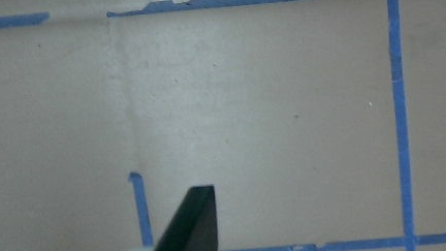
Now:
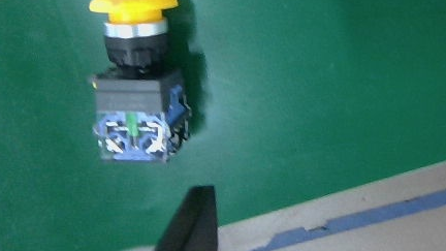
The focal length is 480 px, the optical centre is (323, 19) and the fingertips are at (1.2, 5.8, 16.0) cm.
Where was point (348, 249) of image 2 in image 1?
[202, 21]
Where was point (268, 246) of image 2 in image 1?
[143, 10]
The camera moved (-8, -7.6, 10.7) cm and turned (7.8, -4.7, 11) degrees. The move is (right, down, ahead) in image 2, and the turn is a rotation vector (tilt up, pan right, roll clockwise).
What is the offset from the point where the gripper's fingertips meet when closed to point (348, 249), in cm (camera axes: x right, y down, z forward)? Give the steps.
Same point in image 1: (202, 21)
Lens distortion: small
Without the rotation = (202, 21) rotated by (-7.8, 4.7, -11) degrees = (250, 105)
Disparity in y = 105 − 249 = -144 px
Pixels from centre = 105 − 19 = 86 px
Depth = (focal length × move down − pixels from centre × move ahead) ÷ disparity = (480 × (-7.6) − 86 × 10.7) ÷ (-144) = (-3648 − 920.2) ÷ (-144) = -4568.2 ÷ (-144) = 31.7 cm
Right of the camera = (x − centre x) × depth ÷ focal length = (348 − 323) × 31.7 ÷ 480 = 1.7 cm
Down from the camera = (y − centre y) × depth ÷ focal length = (249 − 19) × 31.7 ÷ 480 = 15.2 cm
From the fingertips = (right, down, depth) − fingertips = (1.7, 15.2, 31.7) − (1.2, 5.8, 16.0) = (0.5, 9.4, 15.7) cm
Would the fingertips close on that exact spot? no
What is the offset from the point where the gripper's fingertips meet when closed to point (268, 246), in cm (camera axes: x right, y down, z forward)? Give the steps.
Same point in image 1: (143, 10)
Lens distortion: small
Without the rotation = (143, 10) rotated by (-7.8, 4.7, -11) degrees = (192, 105)
Disparity in y = 105 − 246 = -141 px
Pixels from centre = 105 − 19 = 86 px
Depth = (focal length × move down − pixels from centre × move ahead) ÷ disparity = (480 × (-7.6) − 86 × 10.7) ÷ (-141) = (-3648 − 920.2) ÷ (-141) = -4568.2 ÷ (-141) = 32.4 cm
Right of the camera = (x − centre x) × depth ÷ focal length = (268 − 323) × 32.4 ÷ 480 = -3.7 cm
Down from the camera = (y − centre y) × depth ÷ focal length = (246 − 19) × 32.4 ÷ 480 = 15.3 cm
From the fingertips = (right, down, depth) − fingertips = (-3.7, 15.3, 32.4) − (1.2, 5.8, 16.0) = (-4.9, 9.5, 16.4) cm
Would the fingertips close on that exact spot? no
